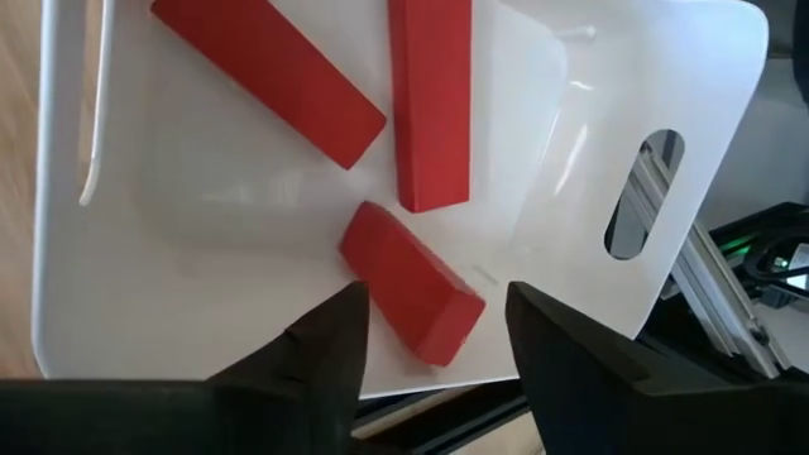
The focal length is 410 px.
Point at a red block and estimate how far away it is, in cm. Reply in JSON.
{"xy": [240, 32], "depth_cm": 12.6}
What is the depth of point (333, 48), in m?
0.155
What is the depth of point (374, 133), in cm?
16.2
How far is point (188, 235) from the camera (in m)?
0.157
